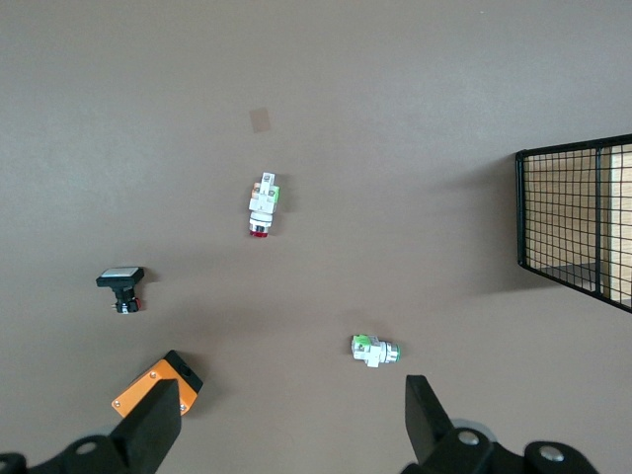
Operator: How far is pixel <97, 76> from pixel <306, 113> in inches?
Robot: 10.8
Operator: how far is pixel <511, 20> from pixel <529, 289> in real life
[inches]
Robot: 14.1
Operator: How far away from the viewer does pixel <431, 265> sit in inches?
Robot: 20.9
